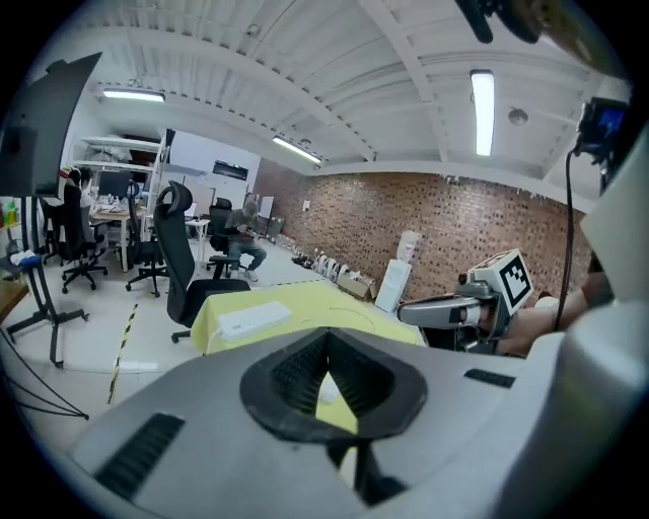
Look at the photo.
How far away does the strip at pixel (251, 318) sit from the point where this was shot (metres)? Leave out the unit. 0.41
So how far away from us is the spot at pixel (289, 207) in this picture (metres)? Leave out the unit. 5.04
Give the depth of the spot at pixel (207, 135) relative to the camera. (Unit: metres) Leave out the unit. 2.35
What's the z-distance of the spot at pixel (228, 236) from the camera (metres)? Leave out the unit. 2.03
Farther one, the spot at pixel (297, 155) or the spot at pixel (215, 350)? spot at pixel (297, 155)
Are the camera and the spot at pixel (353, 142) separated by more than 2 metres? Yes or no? yes
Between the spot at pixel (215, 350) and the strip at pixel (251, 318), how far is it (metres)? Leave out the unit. 0.15
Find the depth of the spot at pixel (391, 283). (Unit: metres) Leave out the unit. 2.31
